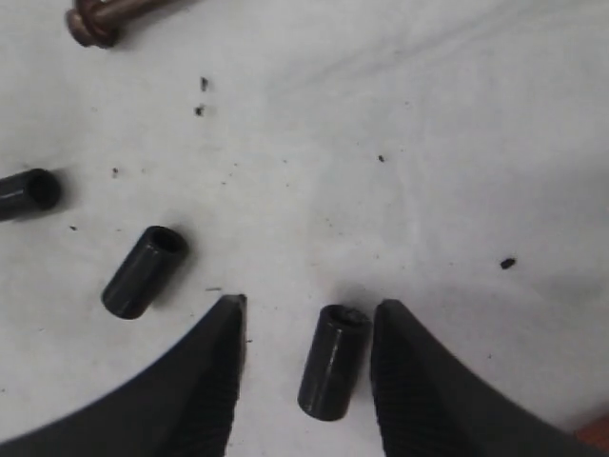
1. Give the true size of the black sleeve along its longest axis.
38 mm
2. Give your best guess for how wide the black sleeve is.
17 mm
